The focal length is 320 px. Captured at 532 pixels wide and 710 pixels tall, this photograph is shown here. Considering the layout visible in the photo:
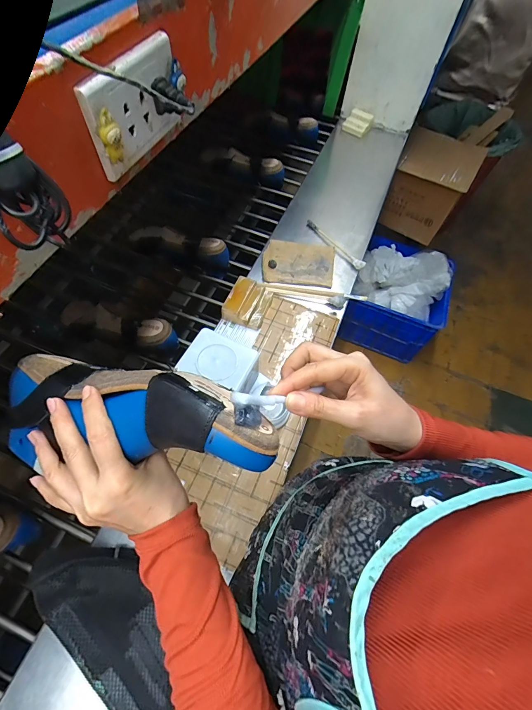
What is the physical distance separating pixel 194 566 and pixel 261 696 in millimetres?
116

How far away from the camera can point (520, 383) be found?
165.9 centimetres

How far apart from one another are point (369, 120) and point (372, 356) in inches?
37.72

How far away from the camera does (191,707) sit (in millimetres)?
241

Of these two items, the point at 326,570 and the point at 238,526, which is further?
the point at 238,526

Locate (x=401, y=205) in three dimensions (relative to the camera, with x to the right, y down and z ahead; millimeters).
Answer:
(577, -637, 1379)

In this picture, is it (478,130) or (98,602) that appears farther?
(478,130)

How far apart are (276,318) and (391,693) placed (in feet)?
1.946

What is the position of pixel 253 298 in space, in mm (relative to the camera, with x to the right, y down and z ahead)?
(-27, -119, 677)

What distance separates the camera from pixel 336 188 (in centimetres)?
100.8

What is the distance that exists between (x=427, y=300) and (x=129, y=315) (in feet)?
3.968

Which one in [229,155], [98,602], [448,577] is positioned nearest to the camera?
[448,577]

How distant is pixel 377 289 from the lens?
4.713 ft

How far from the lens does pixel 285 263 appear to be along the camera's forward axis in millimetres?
777

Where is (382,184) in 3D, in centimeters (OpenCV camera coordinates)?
(37.3, -54.8, 104.0)

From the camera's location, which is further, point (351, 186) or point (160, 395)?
point (351, 186)

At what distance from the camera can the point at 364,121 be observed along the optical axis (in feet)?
3.641

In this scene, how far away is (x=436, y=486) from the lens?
205 mm

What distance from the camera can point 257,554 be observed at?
36.6cm

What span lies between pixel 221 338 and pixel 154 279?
23.31 inches

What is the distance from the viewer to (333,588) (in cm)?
16.8

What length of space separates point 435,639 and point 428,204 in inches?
58.45

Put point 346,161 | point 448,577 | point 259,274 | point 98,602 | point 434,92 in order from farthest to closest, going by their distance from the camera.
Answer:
1. point 434,92
2. point 346,161
3. point 259,274
4. point 98,602
5. point 448,577
